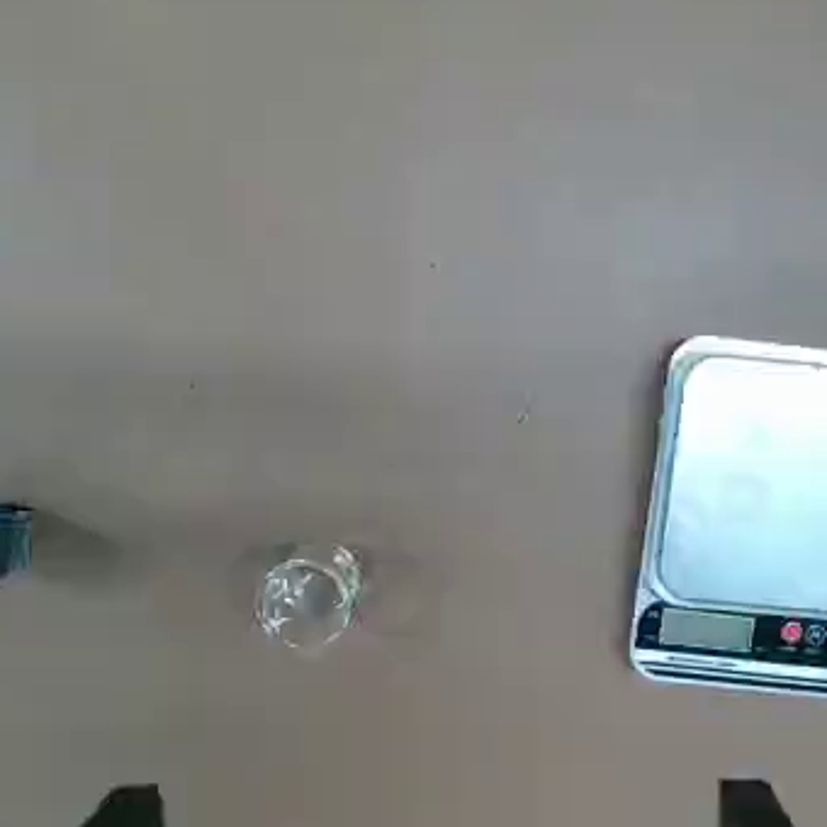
How much farther forward along the gripper's axis is the scale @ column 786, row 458 than the fingertips? Give it in centimetres.
37 centimetres

To get the tool pointing straight at the scale, which way do I go and by how much? Give it in centimetres.
17 centimetres right, then 1 centimetre up

